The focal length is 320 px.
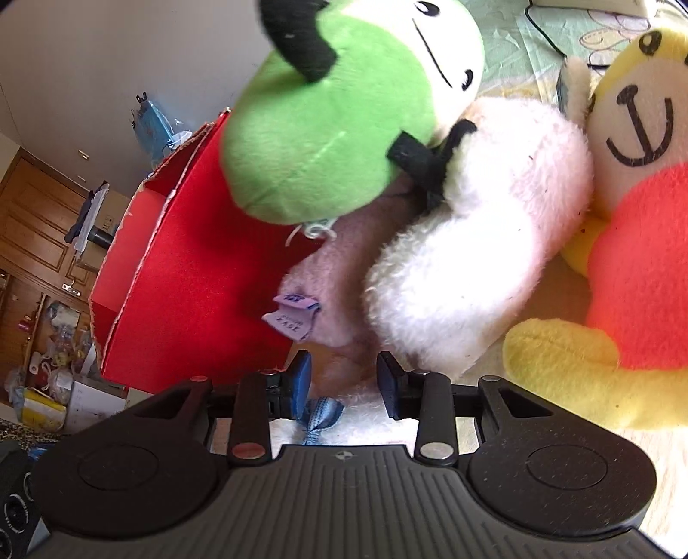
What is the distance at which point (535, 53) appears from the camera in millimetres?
234

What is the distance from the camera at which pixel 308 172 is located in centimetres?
7.8

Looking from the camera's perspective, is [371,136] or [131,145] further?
[131,145]

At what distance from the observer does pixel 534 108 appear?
97mm

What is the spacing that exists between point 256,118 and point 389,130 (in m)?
0.036

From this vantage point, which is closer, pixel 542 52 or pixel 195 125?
pixel 542 52

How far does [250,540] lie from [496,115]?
0.448ft

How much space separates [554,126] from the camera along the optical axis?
0.312ft

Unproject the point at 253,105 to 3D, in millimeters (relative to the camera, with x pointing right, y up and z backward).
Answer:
(-25, 47, -76)

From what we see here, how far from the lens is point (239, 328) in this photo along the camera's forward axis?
20.3 centimetres

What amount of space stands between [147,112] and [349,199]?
1097 mm

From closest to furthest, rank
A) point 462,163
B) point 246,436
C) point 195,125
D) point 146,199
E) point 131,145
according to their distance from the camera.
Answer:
point 246,436
point 462,163
point 146,199
point 195,125
point 131,145

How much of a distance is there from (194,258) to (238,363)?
0.081 metres

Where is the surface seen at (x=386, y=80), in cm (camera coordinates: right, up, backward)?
(1.1, 5.5, -7.7)

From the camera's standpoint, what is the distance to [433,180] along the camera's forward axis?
0.304 feet

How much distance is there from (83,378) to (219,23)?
7.015 feet

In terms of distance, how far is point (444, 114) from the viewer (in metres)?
0.095

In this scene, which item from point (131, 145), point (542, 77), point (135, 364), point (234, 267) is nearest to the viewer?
point (135, 364)

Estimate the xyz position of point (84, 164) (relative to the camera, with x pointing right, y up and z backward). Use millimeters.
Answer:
(-1645, 725, -1421)

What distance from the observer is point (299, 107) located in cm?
7.4

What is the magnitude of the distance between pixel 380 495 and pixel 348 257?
0.086 m

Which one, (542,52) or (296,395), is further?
(542,52)

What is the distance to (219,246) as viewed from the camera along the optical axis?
0.181 meters
